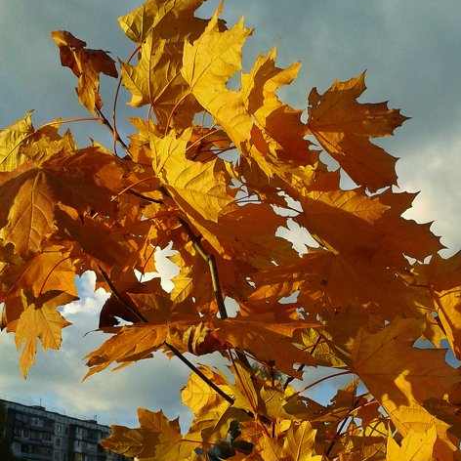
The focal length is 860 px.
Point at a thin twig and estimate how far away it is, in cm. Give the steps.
Location: (166, 344)
Edge pixels: (98, 267), (232, 403)
Size in pixels = sqrt((232 - 98)^2 + (403 - 267)^2) = 191 px
True size ≈ 18.9 cm
Depth = focal length * true size / size in pixels = 860 * 18.9 / 191 = 85.1 cm
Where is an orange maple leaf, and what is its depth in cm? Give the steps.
Location: (85, 66)
Edge pixels: (63, 29), (102, 104)
Size in pixels = sqrt((102 - 63)^2 + (104 - 29)^2) = 85 px
True size ≈ 9.3 cm
Depth = focal length * true size / size in pixels = 860 * 9.3 / 85 = 94.1 cm
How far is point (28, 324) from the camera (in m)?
0.990
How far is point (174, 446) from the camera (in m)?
0.897
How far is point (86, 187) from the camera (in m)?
0.798
